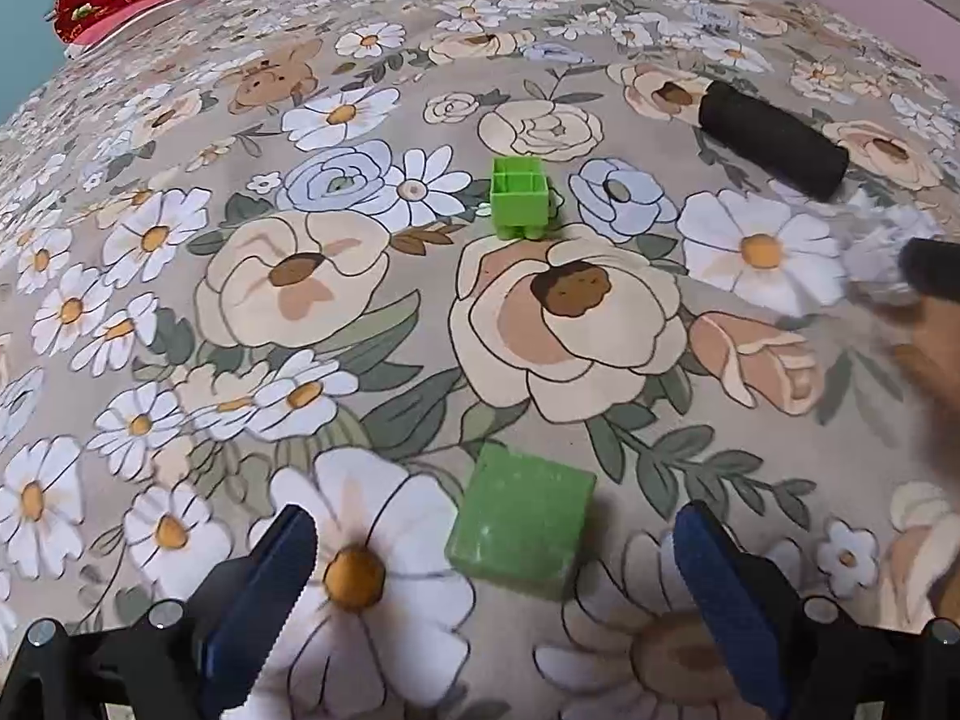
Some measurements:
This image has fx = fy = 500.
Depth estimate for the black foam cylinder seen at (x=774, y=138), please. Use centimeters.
20.4

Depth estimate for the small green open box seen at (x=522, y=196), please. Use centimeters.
17.6

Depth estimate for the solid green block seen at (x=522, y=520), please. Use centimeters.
11.0

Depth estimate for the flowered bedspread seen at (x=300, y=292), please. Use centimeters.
18.2

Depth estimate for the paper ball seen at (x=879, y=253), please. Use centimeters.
14.8

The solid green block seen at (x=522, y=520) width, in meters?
0.029

